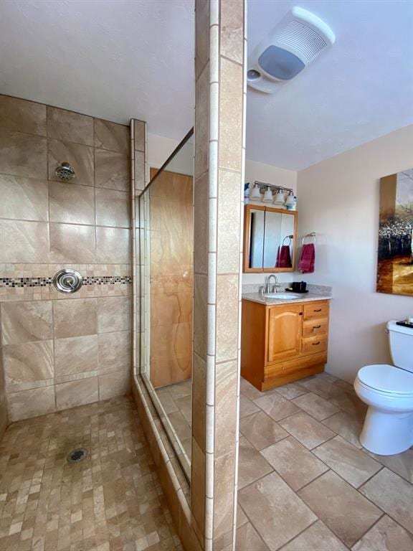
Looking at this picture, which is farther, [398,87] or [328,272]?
[328,272]

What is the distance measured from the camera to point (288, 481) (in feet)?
4.35

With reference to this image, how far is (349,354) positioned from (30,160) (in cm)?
329

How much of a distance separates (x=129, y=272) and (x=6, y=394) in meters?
1.27

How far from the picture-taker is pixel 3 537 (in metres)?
1.04

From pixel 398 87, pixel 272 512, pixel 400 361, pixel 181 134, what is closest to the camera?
pixel 272 512

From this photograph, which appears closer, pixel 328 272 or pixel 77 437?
pixel 77 437

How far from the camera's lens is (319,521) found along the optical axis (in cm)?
112

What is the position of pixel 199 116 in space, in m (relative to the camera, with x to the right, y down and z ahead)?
(-0.02, -0.52, 0.74)

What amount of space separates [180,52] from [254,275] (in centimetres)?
198

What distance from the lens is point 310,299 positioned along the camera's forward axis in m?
2.35

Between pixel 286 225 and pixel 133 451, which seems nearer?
pixel 133 451

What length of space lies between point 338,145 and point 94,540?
3.26 metres

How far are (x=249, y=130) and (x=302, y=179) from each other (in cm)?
115

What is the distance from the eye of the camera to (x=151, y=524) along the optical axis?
3.61 ft

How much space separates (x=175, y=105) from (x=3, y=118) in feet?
3.94

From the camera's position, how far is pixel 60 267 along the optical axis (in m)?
1.80

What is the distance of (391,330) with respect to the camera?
5.86 feet

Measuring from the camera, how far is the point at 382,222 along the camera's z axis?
80.2 inches

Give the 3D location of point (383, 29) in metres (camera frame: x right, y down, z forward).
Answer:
(0.85, -1.18, 1.10)

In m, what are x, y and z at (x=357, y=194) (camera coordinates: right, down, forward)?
(1.48, -0.80, 2.23)

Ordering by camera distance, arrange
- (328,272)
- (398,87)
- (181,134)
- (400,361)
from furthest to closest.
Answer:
(328,272)
(181,134)
(400,361)
(398,87)

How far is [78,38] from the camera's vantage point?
1.17 m
